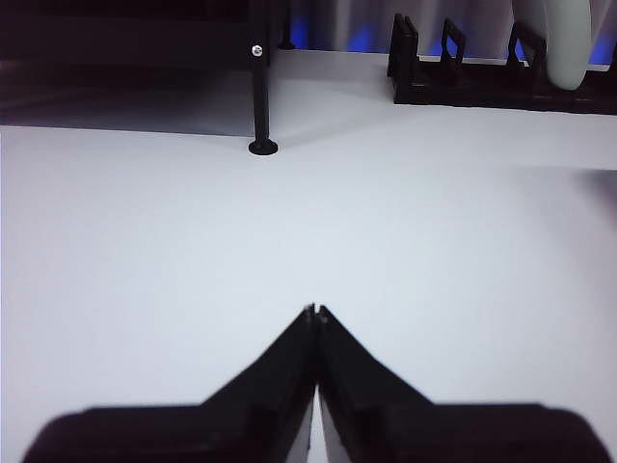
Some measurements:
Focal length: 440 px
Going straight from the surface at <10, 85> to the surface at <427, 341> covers 58.0 cm.
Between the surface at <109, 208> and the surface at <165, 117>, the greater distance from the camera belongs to the surface at <165, 117>.
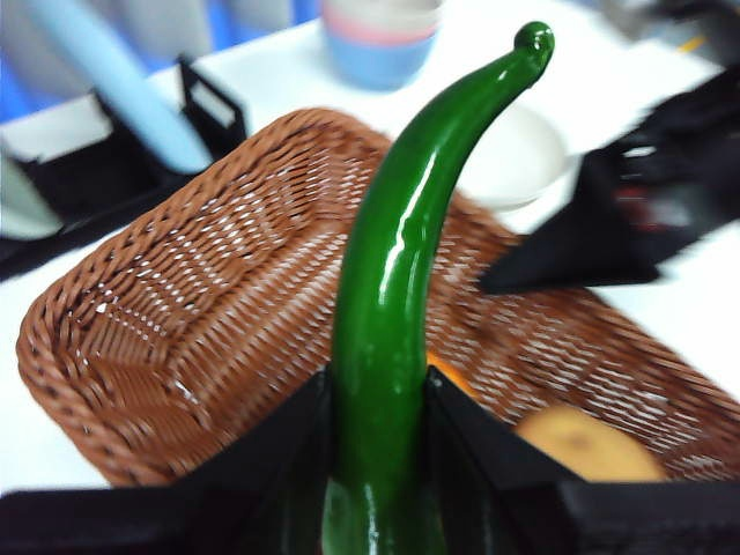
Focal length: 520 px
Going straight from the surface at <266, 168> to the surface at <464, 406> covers 26.5 cm.
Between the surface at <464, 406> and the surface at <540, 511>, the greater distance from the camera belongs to the surface at <464, 406>.
